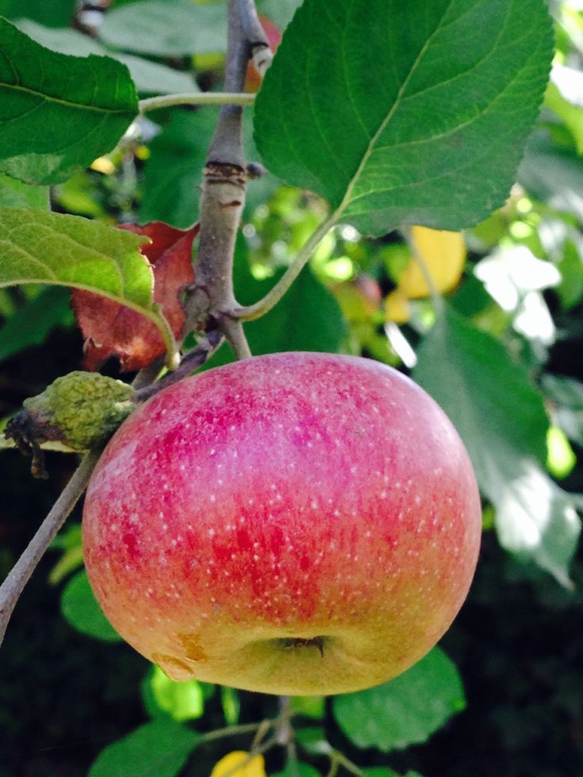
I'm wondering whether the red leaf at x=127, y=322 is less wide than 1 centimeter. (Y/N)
N
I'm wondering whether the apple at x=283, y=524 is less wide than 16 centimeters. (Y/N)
Y
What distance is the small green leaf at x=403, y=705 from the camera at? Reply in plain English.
From the lens, the small green leaf at x=403, y=705 is about 38.0 centimeters away.
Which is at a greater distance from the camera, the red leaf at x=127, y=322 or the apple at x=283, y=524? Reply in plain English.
Given the red leaf at x=127, y=322 and the apple at x=283, y=524, the farther one from the lens is the red leaf.
